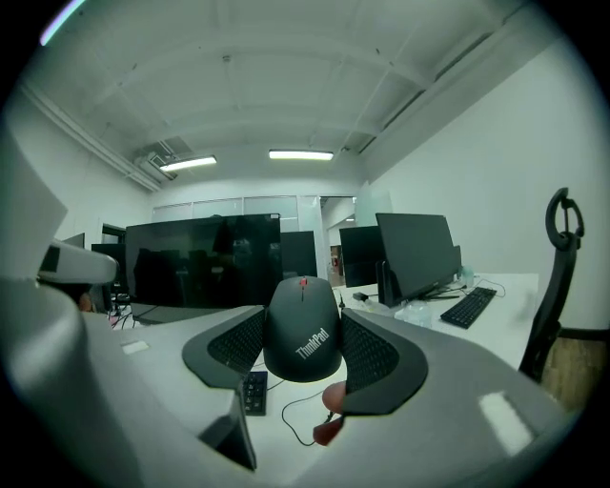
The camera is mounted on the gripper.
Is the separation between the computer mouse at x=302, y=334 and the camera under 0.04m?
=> No.
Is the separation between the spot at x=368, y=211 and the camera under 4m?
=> Yes.
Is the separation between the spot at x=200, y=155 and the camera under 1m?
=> No.
